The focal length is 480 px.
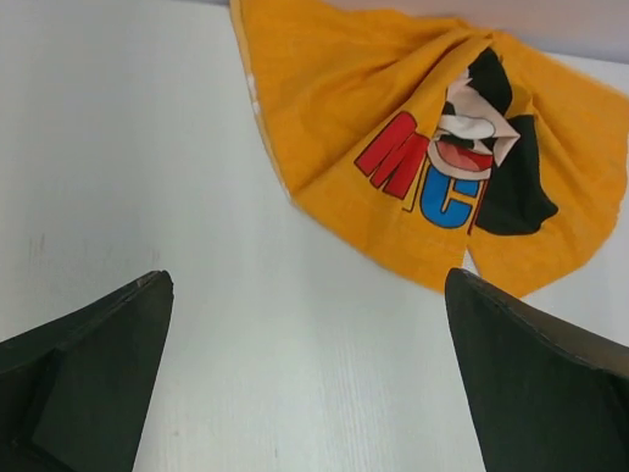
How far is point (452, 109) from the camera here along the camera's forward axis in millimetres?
520

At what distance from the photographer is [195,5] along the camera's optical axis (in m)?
0.460

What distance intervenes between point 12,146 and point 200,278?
0.623ft

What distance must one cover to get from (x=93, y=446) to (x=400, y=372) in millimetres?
398

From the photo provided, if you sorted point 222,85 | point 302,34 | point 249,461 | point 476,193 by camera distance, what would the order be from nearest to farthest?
1. point 249,461
2. point 222,85
3. point 302,34
4. point 476,193

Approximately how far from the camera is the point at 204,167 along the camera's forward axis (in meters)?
0.435

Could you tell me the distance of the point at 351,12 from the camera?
513 millimetres

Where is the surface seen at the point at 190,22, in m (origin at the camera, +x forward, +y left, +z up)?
(0.456, 0.122, 0.210)

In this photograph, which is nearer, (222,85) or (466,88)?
(222,85)

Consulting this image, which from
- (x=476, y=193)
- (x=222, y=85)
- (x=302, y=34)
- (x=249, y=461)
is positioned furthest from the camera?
(x=476, y=193)

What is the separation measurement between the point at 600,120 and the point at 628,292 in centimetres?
22.4

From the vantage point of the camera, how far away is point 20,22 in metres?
0.402

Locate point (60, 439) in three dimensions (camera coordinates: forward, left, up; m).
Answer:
(0.084, 0.045, -0.036)

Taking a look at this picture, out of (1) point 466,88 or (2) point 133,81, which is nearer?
(2) point 133,81

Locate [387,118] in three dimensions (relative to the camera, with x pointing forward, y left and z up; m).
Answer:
(0.475, -0.072, 0.117)

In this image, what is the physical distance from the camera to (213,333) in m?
0.412

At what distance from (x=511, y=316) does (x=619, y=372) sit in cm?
3.2

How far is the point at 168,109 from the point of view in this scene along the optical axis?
17.07 inches

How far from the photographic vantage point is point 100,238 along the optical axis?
395 millimetres

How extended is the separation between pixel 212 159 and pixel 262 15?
0.533 feet

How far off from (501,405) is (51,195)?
389 mm

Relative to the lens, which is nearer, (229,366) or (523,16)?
(229,366)

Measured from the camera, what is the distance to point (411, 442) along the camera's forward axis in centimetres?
45.6
